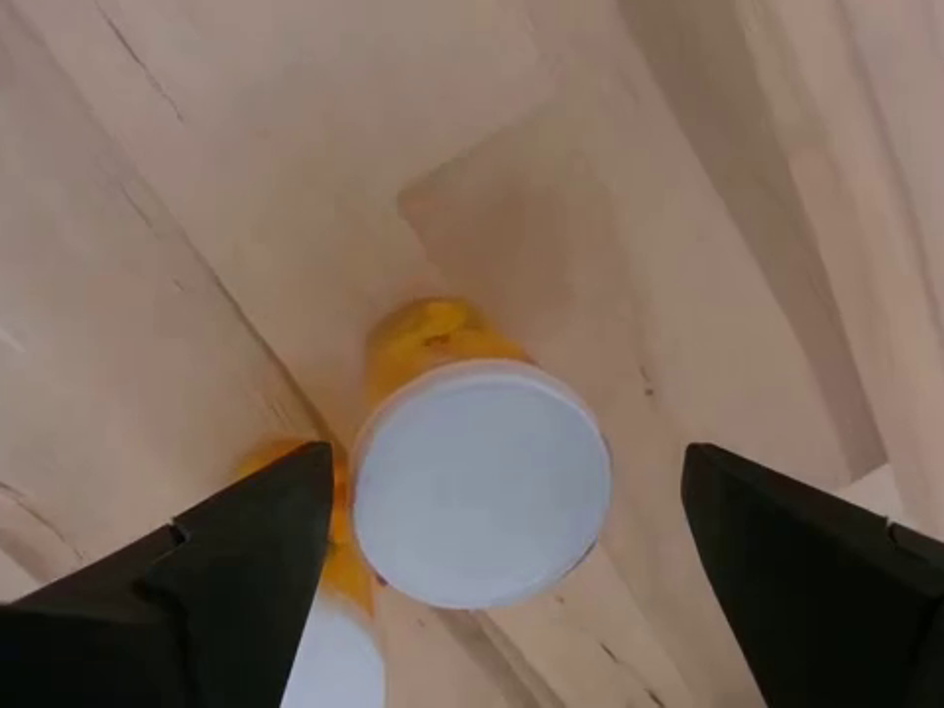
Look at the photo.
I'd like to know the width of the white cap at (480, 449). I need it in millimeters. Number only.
42
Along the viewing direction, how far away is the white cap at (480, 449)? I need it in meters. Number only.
0.103
